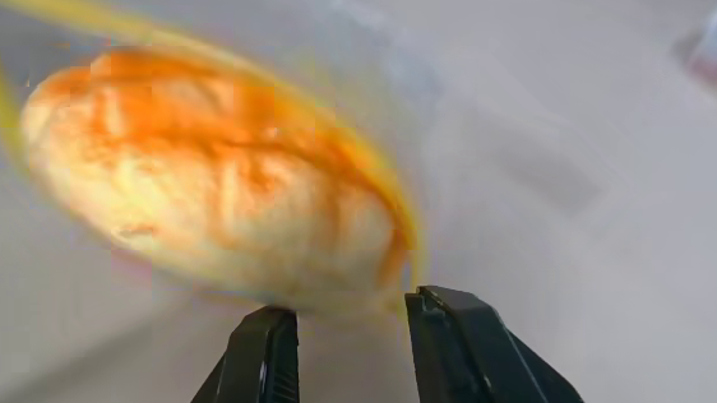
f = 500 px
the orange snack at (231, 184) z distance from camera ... 77 mm
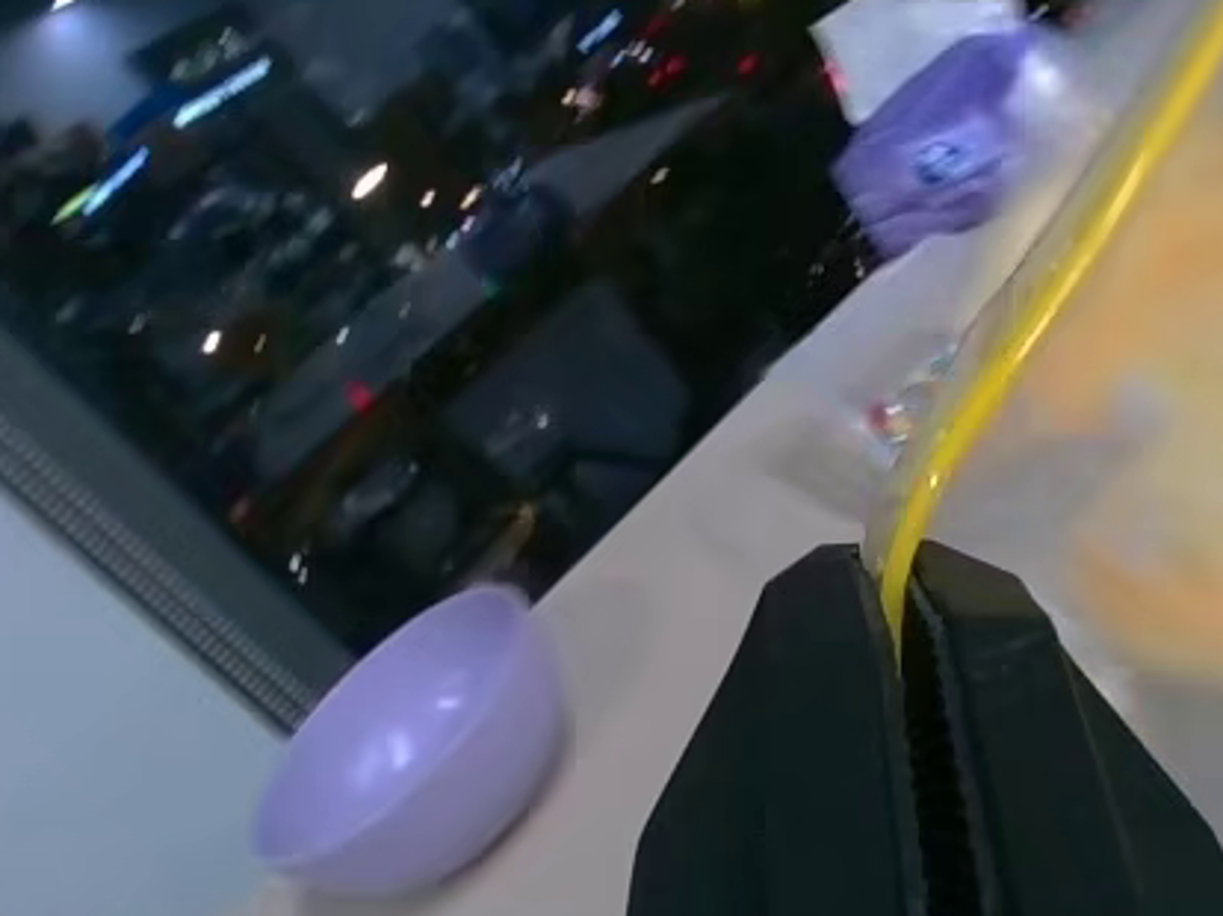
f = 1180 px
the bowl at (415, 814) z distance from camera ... 398 mm
